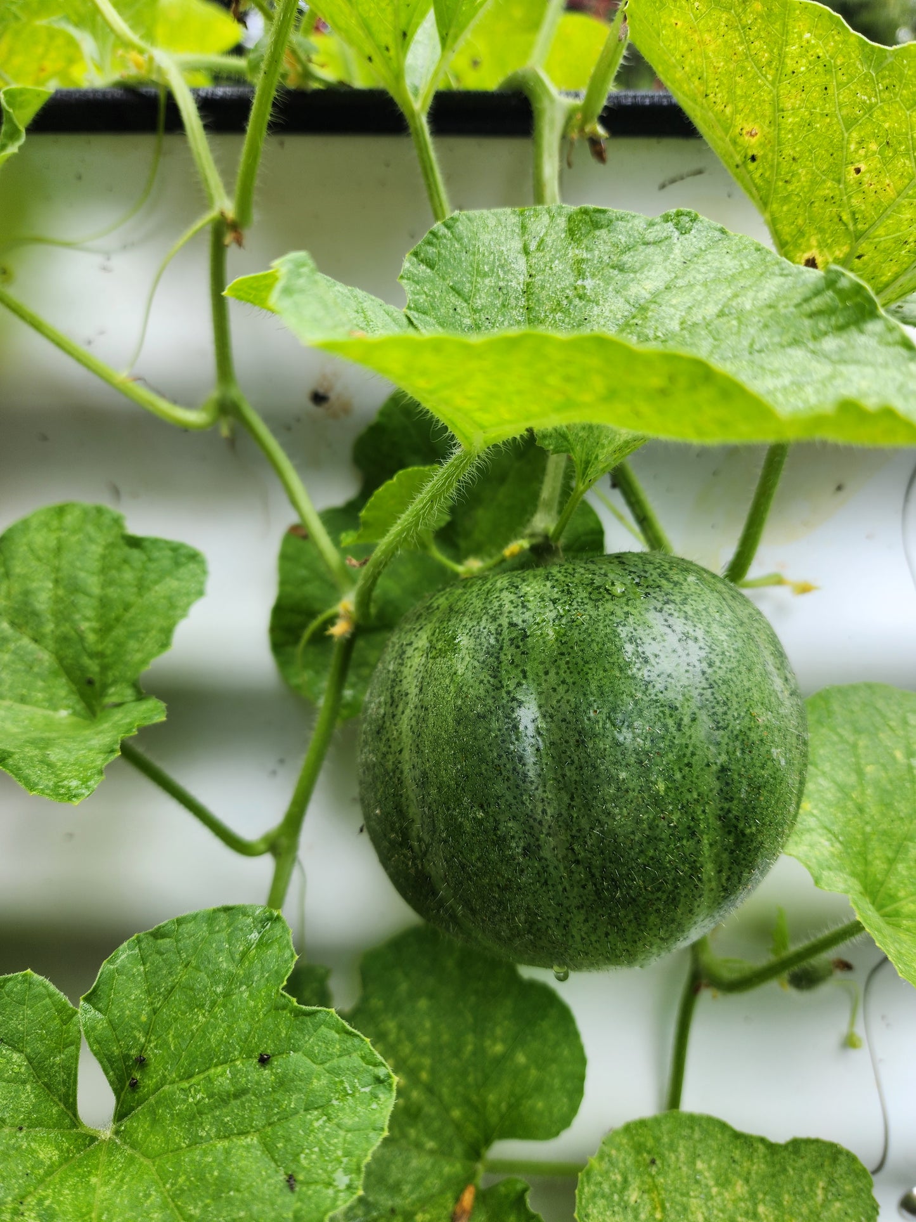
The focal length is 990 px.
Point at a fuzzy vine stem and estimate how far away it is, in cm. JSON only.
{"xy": [309, 775], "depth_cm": 30.0}
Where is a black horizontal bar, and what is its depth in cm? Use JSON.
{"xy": [343, 115], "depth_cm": 31.5}
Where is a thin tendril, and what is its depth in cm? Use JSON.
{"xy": [875, 1063], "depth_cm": 32.1}
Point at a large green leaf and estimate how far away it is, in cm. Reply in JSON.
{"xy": [407, 572], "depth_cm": 31.6}
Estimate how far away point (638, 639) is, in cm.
22.3
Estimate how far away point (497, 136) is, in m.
0.316
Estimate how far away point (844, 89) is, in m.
0.234
